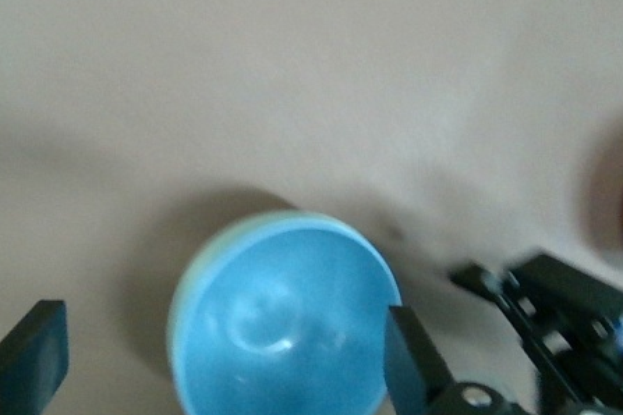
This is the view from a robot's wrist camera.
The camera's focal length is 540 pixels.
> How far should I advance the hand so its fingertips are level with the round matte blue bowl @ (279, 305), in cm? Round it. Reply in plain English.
Along where the gripper points, the separation between its tips and the round matte blue bowl @ (279, 305) is 16 cm.
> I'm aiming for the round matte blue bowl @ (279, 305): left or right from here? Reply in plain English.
Relative to the end effector, the round matte blue bowl @ (279, 305) falls on the right.
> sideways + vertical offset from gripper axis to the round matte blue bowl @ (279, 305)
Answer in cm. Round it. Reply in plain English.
The in-plane displacement from the gripper axis to the round matte blue bowl @ (279, 305) amounts to 2 cm to the right and 6 cm down.
